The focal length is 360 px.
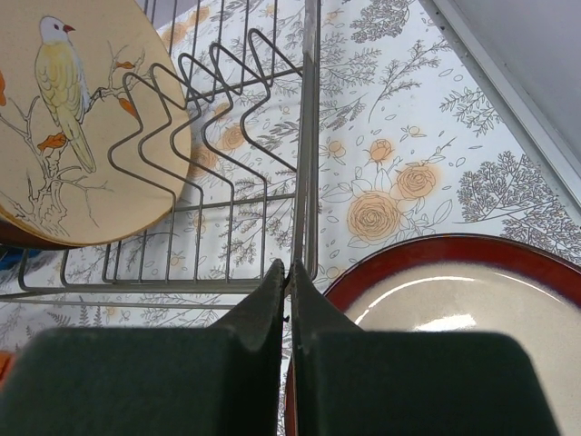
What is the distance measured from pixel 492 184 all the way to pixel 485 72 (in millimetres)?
100

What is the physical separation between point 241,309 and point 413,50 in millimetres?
295

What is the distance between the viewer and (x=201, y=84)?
0.39 m

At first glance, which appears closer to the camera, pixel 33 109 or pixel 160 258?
pixel 33 109

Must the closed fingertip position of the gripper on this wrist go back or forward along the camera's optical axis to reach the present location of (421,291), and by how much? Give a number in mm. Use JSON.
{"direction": "forward", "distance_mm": 79}

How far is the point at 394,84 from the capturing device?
0.980 feet

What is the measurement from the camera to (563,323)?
0.631ft

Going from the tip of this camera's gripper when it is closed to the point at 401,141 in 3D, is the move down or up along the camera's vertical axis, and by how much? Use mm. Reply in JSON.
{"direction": "up", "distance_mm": 82}

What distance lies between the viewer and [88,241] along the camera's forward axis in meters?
0.25

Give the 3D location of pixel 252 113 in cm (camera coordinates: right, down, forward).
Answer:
(-3.7, -10.6, 34.8)

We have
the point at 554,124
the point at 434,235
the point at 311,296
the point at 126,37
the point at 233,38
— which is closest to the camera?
the point at 311,296

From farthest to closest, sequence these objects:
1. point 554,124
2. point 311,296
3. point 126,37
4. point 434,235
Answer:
point 126,37
point 554,124
point 434,235
point 311,296

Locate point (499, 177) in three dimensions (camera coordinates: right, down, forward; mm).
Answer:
(143, -30, 242)

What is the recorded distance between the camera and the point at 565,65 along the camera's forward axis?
22.9cm

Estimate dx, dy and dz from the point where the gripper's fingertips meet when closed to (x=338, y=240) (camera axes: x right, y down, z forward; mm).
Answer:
(37, -5, 121)

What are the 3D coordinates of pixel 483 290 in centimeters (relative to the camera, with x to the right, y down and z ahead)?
(11.6, 4.1, 21.4)

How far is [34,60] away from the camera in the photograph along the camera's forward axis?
0.23m

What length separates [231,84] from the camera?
37.2 centimetres

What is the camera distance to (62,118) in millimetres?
249

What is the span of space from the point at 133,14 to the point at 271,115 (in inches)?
5.60

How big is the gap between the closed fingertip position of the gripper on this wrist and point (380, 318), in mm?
114

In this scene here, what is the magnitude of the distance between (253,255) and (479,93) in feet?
0.71

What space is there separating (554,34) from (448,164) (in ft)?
0.34

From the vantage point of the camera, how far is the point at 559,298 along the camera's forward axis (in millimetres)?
196

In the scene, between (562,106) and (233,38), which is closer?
(562,106)

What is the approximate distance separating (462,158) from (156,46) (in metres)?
0.27
